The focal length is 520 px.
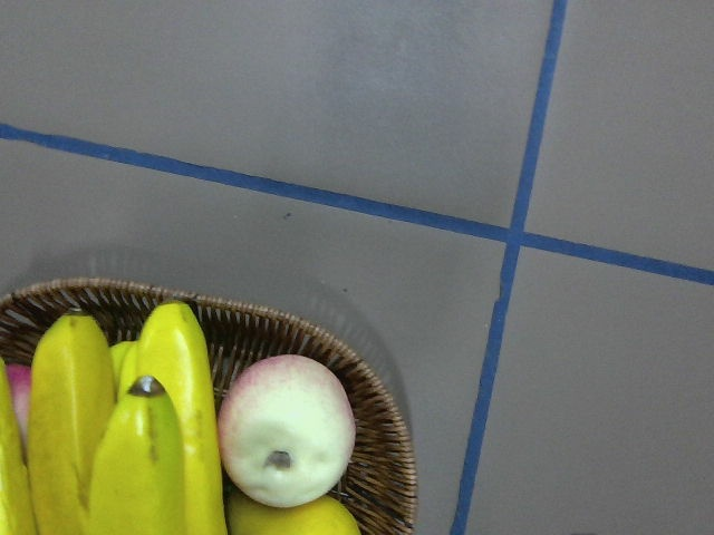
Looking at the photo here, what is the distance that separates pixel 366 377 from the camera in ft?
1.02

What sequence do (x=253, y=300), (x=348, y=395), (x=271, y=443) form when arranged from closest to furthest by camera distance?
(x=271, y=443)
(x=348, y=395)
(x=253, y=300)

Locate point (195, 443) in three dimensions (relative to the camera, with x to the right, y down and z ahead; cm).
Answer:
(-7.8, 8.5, 24.6)

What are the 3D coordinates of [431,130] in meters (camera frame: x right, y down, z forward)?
(0.051, -0.095, 0.363)

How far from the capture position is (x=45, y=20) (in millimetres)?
364

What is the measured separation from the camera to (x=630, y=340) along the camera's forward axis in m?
0.36

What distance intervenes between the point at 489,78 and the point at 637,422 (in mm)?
263

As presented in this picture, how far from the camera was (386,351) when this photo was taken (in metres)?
0.36

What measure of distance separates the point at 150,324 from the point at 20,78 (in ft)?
0.75

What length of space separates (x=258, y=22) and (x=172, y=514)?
1.032ft

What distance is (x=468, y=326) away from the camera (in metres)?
0.36

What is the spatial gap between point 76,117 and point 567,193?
0.35 m

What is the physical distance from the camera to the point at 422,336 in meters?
0.36

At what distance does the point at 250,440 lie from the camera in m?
0.27

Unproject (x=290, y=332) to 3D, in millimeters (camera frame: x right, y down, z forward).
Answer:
(-41, 41, 314)

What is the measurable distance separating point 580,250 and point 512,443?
0.14 m

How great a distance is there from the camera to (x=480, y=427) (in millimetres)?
356

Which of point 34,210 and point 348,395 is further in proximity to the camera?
point 34,210

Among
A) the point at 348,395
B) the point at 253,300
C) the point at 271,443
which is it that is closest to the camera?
the point at 271,443

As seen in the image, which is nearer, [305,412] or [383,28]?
[305,412]

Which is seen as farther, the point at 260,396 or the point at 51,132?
the point at 51,132

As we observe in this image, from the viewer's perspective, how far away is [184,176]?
36.0cm

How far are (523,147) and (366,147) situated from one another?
11.1 centimetres
